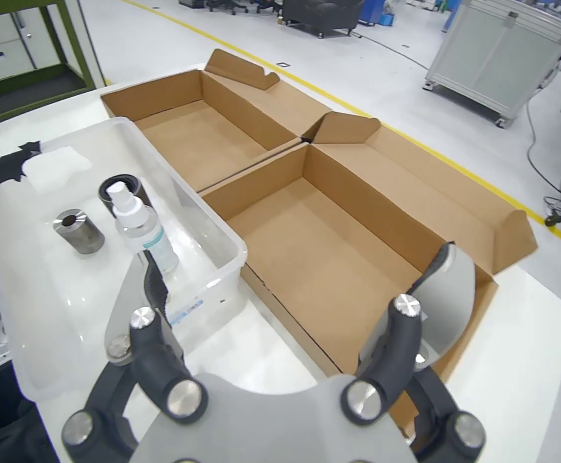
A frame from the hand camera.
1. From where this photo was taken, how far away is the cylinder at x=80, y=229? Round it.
12 inches
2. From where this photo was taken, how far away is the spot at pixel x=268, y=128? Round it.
18 inches
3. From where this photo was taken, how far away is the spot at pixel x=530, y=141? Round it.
82 inches
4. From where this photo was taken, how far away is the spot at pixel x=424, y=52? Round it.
144 inches
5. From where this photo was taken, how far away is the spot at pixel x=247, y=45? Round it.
108 inches
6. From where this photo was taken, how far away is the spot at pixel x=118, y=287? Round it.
12 inches
